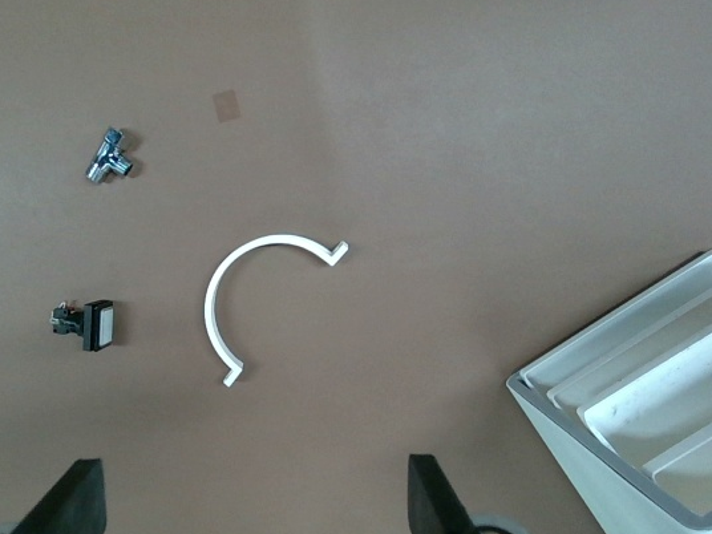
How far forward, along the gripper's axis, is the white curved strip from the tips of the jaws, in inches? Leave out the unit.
15.4

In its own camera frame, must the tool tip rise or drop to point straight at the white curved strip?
up

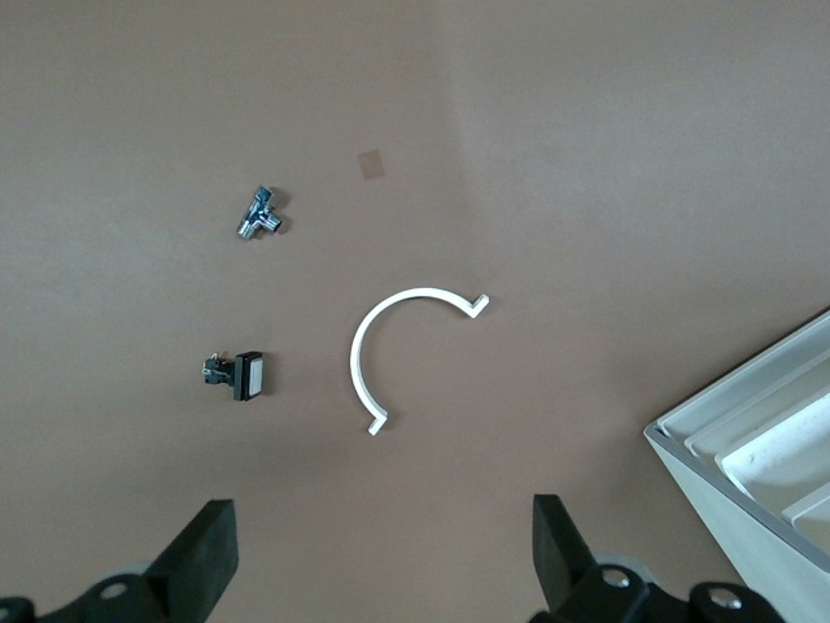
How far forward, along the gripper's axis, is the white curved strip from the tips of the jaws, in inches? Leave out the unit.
15.6

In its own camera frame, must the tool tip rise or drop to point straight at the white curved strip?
up

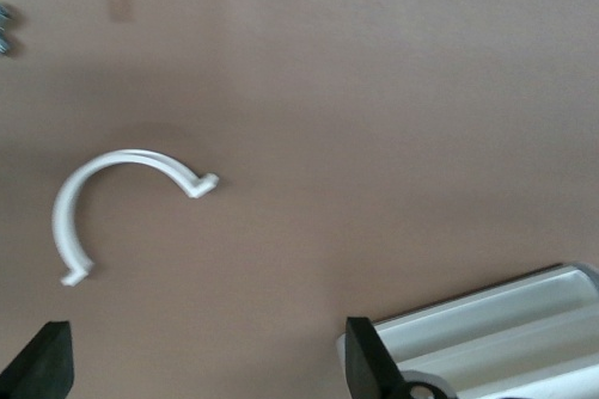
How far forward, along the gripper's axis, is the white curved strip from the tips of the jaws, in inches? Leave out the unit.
12.2

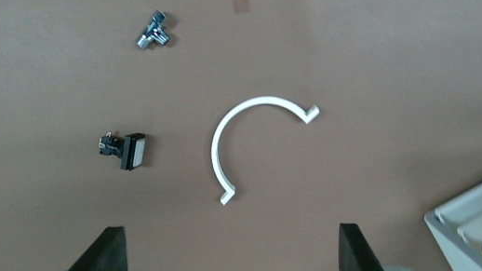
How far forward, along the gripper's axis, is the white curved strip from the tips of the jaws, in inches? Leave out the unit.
14.2

